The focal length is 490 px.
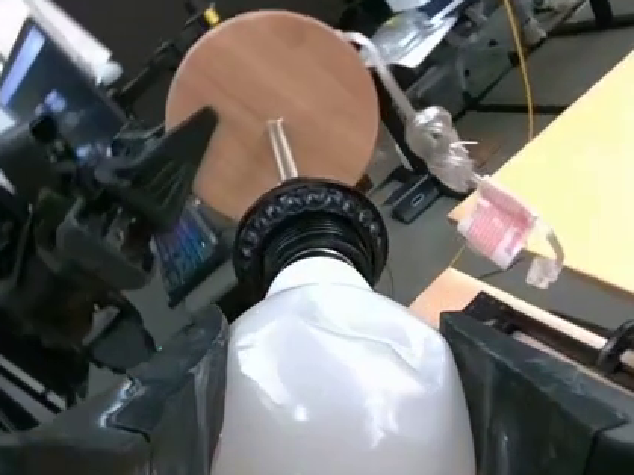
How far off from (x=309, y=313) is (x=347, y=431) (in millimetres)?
24

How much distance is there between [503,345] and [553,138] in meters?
1.043

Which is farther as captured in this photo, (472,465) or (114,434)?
(472,465)

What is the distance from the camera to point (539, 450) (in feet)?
0.232

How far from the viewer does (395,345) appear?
9.8 centimetres

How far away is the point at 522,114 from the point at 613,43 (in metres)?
0.606

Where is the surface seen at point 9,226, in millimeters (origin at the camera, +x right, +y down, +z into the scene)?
(-208, -8, 321)

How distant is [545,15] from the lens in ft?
10.369

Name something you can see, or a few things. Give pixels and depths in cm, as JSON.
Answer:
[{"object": "black ribbed socket", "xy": [307, 232], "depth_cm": 14.7}, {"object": "white frosted pear-shaped lightbulb", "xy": [336, 391], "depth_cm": 9.1}]

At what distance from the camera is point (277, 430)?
90 millimetres

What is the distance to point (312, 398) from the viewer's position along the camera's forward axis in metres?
0.091

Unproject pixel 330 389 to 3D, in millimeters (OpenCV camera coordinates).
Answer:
(2, 28, 91)

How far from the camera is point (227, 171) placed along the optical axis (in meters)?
0.328

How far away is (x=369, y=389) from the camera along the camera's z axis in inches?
3.61

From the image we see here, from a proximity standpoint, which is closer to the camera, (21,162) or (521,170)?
(21,162)

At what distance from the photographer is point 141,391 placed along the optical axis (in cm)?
6.8

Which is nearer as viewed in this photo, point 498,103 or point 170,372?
point 170,372
